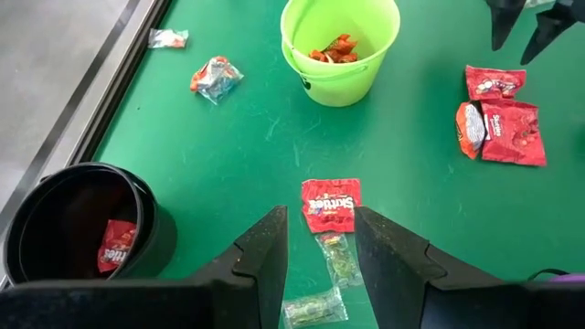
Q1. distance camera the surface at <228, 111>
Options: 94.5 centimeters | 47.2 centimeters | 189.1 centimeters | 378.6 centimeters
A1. 47.2 centimeters

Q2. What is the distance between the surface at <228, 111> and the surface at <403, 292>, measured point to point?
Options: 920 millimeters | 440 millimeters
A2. 440 millimeters

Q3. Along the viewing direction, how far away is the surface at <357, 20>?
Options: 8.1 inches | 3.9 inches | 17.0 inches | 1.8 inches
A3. 17.0 inches

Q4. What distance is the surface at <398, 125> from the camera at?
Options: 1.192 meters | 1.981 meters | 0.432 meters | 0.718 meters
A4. 0.432 meters

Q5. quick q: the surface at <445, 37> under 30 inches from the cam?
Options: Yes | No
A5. Yes

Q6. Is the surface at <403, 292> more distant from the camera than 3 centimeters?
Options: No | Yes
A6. Yes

